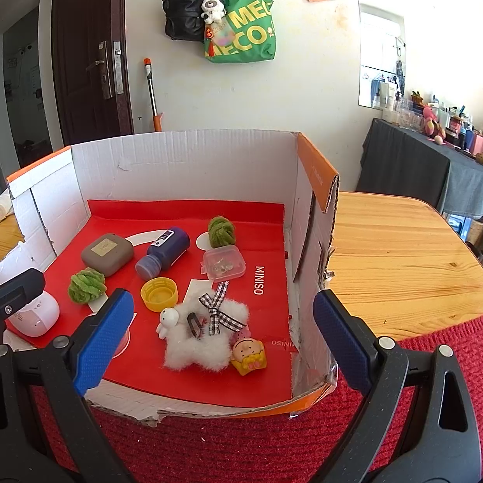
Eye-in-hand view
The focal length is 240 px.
(1) Is the purple bottle positioned on the right or on the left of the cardboard box seen at <253, 165>, as seen in the image?
Solution: left
(2) For the yellow cap seen at <160, 294> to end up horizontally centred in the image, which way sideways does it need to move?
Solution: right
(3) On screen, must the cardboard box seen at <253, 165> move down or up to reach the yellow cap seen at <160, 294>?
Solution: down
(4) With the gripper fingers opening to 16 millimetres, is the purple bottle too wide to fit between them? Write 1 for yes and 0 for no.
Solution: 1
(5) To reach the purple bottle, which vertical direction in the picture must the cardboard box seen at <253, 165> travel?
Solution: down
